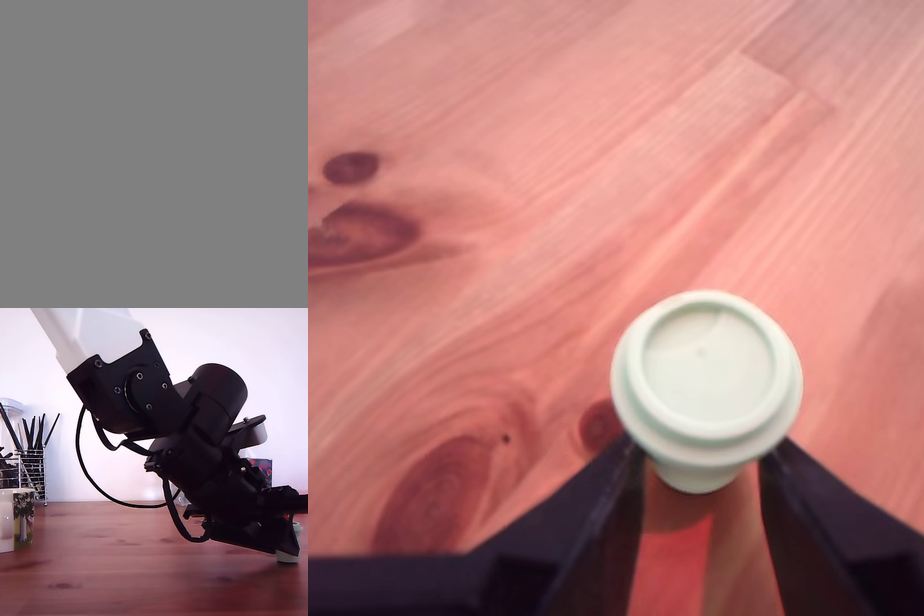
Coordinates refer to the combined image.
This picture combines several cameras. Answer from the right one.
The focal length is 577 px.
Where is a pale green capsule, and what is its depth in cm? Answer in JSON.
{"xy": [706, 383], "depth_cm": 10.8}
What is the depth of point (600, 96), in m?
0.201
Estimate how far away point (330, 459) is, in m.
0.131
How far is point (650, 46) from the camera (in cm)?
21.8
